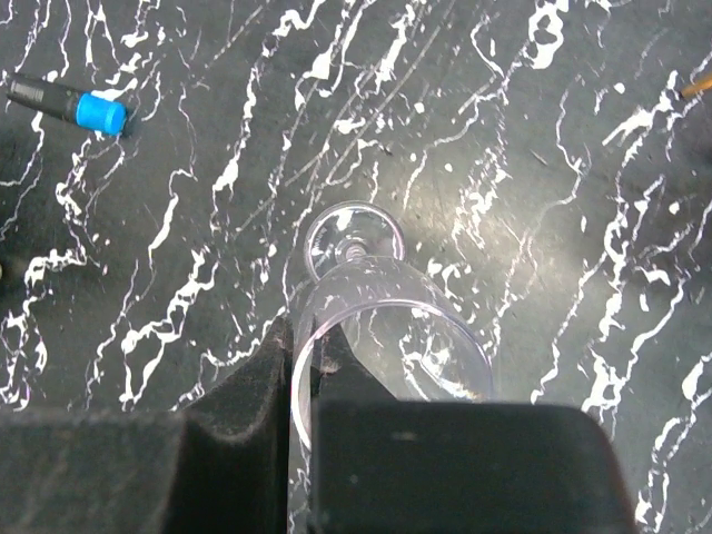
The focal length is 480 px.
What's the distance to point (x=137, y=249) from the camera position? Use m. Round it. 0.39 meters, roughly.
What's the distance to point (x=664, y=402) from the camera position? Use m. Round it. 0.35 meters, roughly.
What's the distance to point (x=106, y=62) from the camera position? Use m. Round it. 0.38 meters, roughly.
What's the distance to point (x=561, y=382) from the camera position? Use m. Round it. 0.36 meters, roughly.
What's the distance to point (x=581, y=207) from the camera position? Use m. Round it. 0.35 meters, roughly.
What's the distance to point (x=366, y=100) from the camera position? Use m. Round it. 0.36 meters, roughly.
